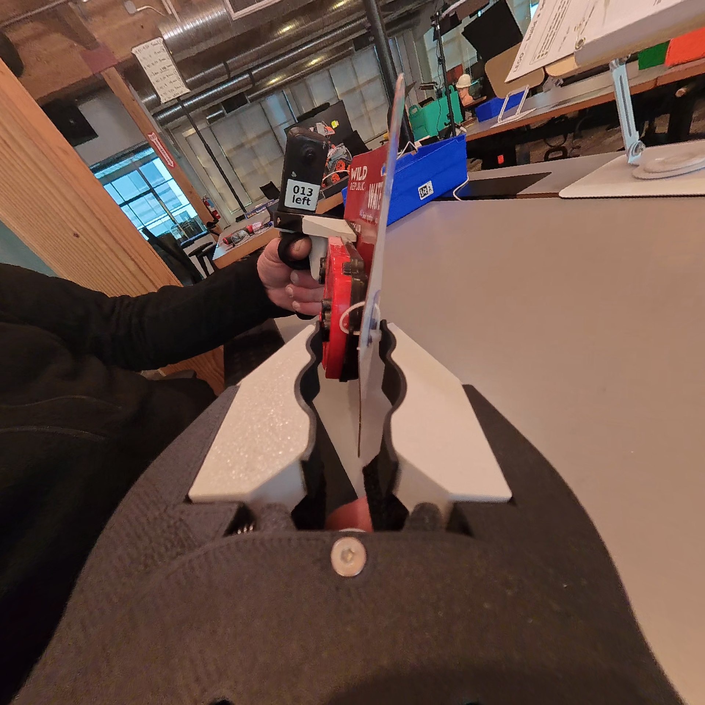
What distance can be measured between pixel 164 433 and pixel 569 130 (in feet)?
7.388

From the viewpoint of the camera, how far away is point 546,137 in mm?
1715

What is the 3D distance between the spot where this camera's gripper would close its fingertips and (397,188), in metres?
0.696

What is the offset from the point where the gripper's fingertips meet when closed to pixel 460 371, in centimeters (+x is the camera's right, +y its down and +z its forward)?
(10.0, 3.3, 12.4)

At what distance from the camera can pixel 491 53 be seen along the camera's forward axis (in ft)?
5.737

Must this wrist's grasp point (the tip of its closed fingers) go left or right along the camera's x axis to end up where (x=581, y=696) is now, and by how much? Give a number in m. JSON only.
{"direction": "right", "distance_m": 0.028}

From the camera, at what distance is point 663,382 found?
0.197 m

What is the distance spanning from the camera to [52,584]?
24.5cm

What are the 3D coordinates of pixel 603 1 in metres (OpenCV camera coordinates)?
(0.320, -0.448, 0.377)

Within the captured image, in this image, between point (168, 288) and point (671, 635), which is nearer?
point (671, 635)

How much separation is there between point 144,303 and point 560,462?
0.519 m

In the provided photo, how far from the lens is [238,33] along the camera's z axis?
12.326 ft

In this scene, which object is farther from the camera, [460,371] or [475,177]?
[475,177]

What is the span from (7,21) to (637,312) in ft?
17.124

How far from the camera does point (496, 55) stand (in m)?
1.737

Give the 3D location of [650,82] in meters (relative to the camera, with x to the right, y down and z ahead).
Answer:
(1.217, -1.100, 1.207)

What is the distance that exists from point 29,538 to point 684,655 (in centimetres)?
40.5

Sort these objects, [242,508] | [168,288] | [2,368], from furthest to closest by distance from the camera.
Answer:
[168,288] → [2,368] → [242,508]

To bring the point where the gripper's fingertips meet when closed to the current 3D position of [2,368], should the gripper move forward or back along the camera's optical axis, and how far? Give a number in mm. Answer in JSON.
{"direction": "forward", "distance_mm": 117}

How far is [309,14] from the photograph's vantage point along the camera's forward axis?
14.592 ft

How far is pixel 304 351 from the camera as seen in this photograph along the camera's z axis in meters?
0.109

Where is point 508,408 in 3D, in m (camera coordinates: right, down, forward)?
(0.120, 0.043, 0.228)

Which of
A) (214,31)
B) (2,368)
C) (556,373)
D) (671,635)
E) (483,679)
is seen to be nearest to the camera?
(483,679)

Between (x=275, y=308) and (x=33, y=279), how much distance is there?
0.293 meters

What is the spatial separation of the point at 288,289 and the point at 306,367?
0.268 meters

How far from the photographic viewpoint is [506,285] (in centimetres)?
35.3

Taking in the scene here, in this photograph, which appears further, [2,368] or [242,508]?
[2,368]
